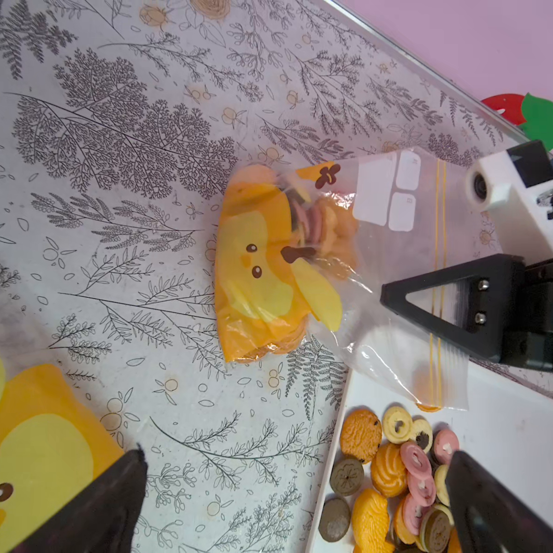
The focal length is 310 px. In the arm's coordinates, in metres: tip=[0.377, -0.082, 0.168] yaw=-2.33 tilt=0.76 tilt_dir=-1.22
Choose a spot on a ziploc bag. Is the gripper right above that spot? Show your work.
Ziploc bag: at (276, 287)
Going straight down, the gripper lands at: (221, 397)
Gap right in the image ≈ 0.026 m
Gap up in the image ≈ 0.071 m
Image right, in the arm's axes = (cos(yaw), sin(yaw)) = (cos(-2.33), sin(-2.33)) = (-0.688, -0.725)
Image up, in the arm's axes = (-sin(yaw), cos(yaw)) = (0.725, -0.688)
Move = gap right · image right + gap up · image up = 0.026 · (-0.688, -0.725) + 0.071 · (0.725, -0.688) = (0.034, -0.068) m
Target = tip + move = (0.377, -0.082) + (0.034, -0.068) = (0.411, -0.150) m
Length of the move = √(0.034² + (-0.068)²) = 0.076 m
Lined up (within 0.02 m)? 0.076 ≥ 0.02, so no
